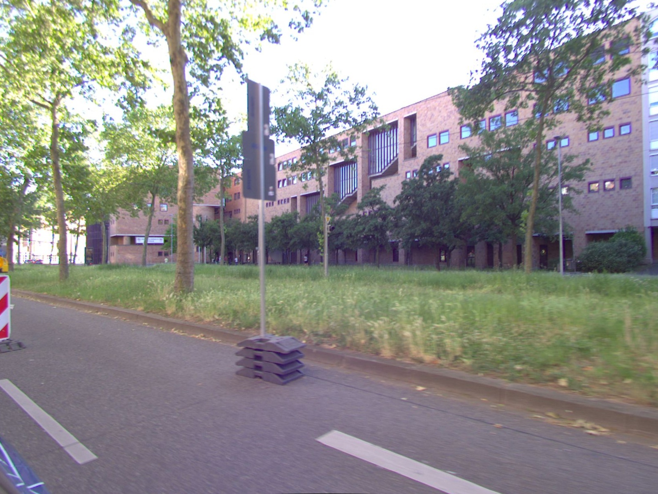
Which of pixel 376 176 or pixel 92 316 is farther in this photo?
pixel 376 176

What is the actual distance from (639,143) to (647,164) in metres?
1.75

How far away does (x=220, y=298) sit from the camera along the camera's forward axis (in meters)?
10.4

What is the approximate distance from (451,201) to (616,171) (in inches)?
556

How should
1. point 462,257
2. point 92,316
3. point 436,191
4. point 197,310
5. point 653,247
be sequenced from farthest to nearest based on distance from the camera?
point 462,257 > point 653,247 > point 436,191 > point 92,316 > point 197,310

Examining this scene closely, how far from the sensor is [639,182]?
109 feet

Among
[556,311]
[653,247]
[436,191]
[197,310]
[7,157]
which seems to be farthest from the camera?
[653,247]

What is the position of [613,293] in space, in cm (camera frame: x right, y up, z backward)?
(834, -133, -1208)

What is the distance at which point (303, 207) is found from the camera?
74619 millimetres

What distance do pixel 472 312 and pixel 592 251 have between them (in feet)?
101

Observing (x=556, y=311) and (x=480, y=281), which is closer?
(x=556, y=311)

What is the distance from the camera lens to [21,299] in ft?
50.7

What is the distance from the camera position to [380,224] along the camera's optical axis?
33.8 meters

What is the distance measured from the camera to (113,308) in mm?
10626

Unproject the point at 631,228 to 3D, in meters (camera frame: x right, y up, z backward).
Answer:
(23.68, 1.44, -32.25)

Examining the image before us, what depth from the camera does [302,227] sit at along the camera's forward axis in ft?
146

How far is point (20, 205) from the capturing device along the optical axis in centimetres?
2500

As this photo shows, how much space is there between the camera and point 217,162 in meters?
28.0

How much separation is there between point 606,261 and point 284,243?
28.1m

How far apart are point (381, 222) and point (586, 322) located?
31011 millimetres

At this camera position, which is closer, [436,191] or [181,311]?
[181,311]

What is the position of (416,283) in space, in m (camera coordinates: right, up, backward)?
(3.54, -1.44, -16.65)

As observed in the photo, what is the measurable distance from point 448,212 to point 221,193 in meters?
18.0
